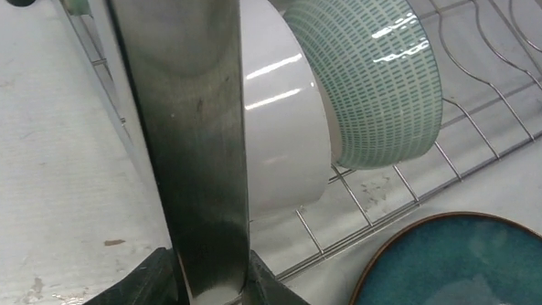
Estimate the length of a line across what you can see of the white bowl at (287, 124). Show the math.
Physical span ≈ 8.6 cm
Edge pixels: (280, 14), (292, 208)
Span in the image = √((292 − 280)² + (208 − 14)²) = 194 px
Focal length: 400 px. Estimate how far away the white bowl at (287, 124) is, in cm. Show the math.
Depth = focal length × physical span ÷ span in the image = 400 × 8.6 ÷ 194 = 17.7 cm
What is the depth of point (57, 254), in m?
0.24
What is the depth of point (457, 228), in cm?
27.3
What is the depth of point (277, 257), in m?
0.27
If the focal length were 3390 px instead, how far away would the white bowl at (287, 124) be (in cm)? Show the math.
Depth = focal length × physical span ÷ span in the image = 3390 × 8.6 ÷ 194 = 150.3 cm
